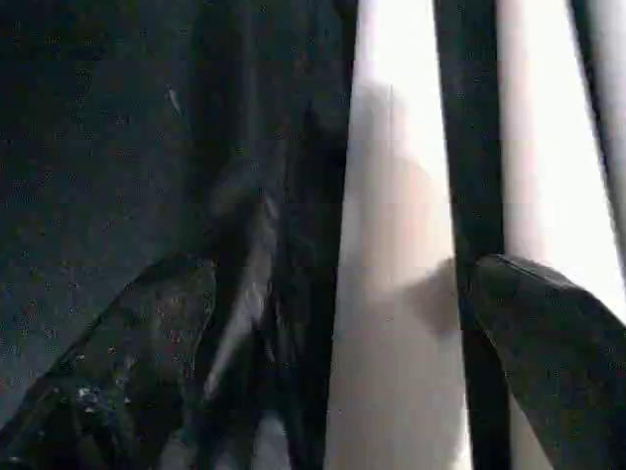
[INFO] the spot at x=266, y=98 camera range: 6.6 in
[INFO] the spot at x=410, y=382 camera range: 3.9 in
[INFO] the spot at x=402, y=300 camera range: 4.3 in
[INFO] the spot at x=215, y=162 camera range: 6.1 in
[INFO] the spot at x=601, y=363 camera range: 2.4 in
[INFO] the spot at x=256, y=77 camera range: 6.7 in
